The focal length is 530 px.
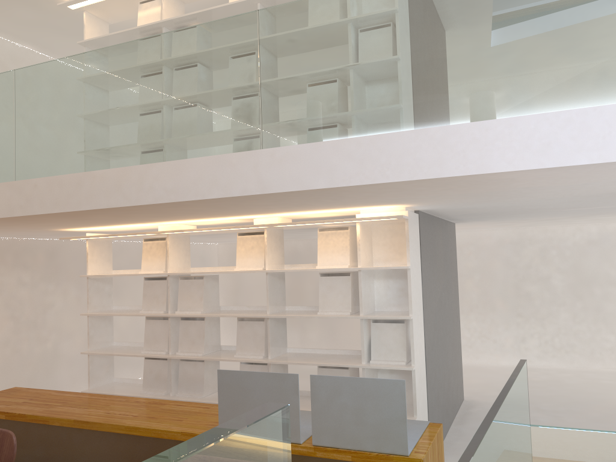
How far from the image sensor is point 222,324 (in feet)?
29.2

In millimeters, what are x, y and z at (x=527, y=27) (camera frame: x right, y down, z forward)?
(935, -866, 2274)

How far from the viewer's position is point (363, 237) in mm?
3742

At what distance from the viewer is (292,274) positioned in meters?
8.43

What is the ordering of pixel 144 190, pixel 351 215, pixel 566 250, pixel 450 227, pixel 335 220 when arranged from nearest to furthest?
pixel 144 190
pixel 335 220
pixel 351 215
pixel 450 227
pixel 566 250

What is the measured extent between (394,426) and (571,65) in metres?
1.71

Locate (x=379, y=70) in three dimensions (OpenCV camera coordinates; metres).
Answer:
(0.34, -0.76, 2.53)

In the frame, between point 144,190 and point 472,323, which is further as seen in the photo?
point 472,323

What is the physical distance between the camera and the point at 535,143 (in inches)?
84.4

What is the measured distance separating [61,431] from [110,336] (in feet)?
5.77

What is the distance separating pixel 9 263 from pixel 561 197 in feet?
16.7

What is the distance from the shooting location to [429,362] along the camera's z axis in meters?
3.95

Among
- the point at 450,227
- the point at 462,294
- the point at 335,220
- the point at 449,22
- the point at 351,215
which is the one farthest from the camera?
the point at 462,294

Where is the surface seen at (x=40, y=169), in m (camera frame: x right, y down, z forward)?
(-1.70, -0.39, 3.38)

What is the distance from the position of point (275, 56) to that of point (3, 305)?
4.20 metres

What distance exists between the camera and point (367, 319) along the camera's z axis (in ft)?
12.2

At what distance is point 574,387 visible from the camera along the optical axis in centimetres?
586

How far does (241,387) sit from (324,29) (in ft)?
6.03

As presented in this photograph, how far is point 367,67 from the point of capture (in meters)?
2.55

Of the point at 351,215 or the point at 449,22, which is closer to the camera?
the point at 449,22

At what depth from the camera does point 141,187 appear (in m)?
2.92

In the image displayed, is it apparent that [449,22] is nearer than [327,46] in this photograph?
Yes

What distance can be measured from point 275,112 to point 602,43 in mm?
1483
